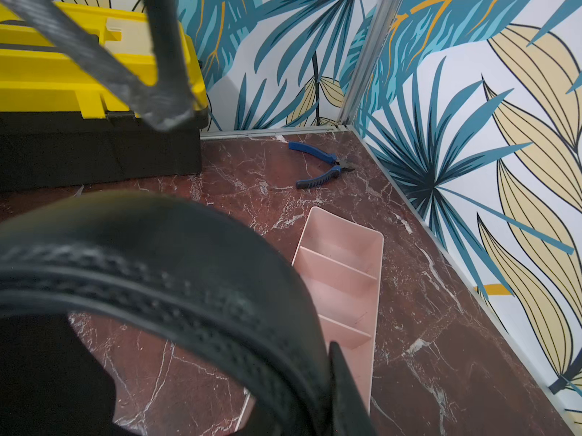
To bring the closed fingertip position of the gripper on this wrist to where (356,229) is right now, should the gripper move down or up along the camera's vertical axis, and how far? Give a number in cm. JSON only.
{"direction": "up", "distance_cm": 3.4}

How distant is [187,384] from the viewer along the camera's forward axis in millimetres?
283

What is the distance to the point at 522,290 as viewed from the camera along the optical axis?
382 mm

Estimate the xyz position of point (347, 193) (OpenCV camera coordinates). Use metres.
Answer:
(0.120, -0.049, 0.506)

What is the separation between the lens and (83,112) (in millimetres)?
298

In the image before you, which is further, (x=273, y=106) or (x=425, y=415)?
(x=273, y=106)

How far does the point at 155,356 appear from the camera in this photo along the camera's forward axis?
0.292 metres

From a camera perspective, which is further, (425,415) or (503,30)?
(503,30)

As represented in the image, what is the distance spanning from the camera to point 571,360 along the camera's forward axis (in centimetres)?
33.9

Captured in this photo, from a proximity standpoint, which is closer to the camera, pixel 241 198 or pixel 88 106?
pixel 88 106

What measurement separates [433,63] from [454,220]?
11.35 inches

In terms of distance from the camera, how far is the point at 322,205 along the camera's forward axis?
473 mm

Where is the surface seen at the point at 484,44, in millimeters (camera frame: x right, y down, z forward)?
(314, -262, 373)

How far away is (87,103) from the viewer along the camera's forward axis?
0.295m

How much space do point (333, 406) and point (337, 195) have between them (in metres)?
0.453

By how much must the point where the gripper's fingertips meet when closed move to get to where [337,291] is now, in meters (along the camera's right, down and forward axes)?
(0.066, 0.056, 0.280)

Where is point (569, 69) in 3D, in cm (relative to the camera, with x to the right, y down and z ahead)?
(36.4, -18.1, 29.5)

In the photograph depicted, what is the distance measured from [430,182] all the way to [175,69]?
0.530 meters

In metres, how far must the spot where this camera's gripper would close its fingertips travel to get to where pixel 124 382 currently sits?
0.280

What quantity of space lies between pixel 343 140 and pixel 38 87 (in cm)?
52.5

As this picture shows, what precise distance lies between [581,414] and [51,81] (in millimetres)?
803

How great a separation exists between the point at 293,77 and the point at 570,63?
46.8cm

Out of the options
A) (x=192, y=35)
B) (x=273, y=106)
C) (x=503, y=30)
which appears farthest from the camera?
(x=273, y=106)

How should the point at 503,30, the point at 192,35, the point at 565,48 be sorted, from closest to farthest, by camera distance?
the point at 565,48 → the point at 503,30 → the point at 192,35

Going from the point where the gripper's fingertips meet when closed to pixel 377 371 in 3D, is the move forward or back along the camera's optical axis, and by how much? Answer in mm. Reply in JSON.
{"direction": "forward", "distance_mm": 227}

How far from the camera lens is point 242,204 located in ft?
1.436

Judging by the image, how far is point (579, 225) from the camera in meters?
0.309
